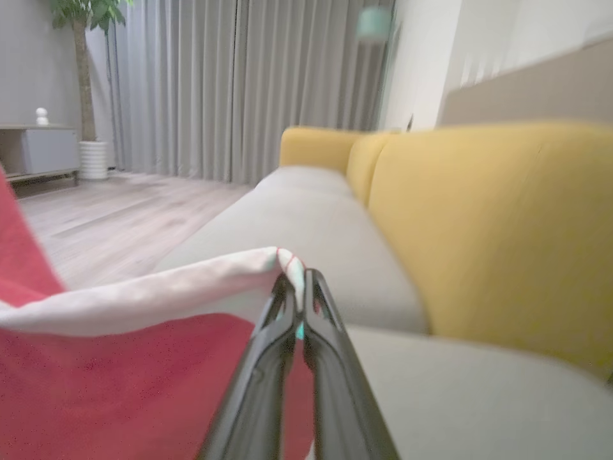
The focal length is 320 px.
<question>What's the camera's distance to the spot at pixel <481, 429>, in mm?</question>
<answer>275 mm.</answer>
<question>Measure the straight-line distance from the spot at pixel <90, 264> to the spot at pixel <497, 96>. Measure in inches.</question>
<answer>69.6 in.</answer>
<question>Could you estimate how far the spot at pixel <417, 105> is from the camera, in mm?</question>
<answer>2096 mm.</answer>
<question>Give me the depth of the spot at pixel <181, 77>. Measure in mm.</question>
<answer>3551 mm.</answer>
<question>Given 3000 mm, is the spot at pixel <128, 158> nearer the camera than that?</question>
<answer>No.</answer>
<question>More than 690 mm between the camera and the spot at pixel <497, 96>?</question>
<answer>Yes.</answer>
